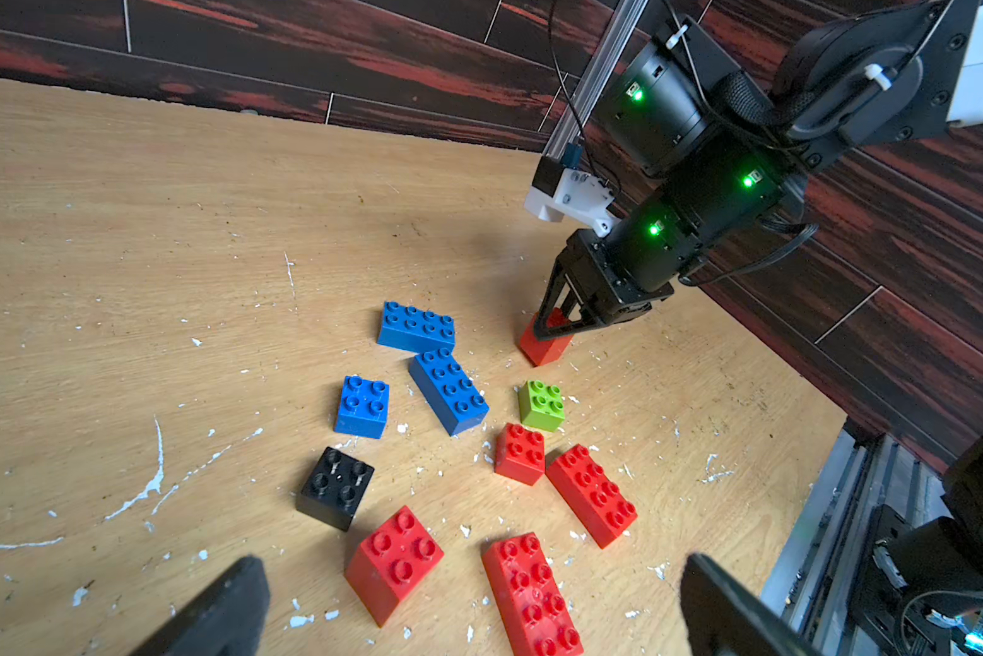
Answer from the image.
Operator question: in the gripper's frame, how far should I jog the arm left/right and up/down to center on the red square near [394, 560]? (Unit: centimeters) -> left: 3.1 cm and down: 9.7 cm
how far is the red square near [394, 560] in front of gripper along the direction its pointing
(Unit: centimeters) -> approximately 7.3 cm
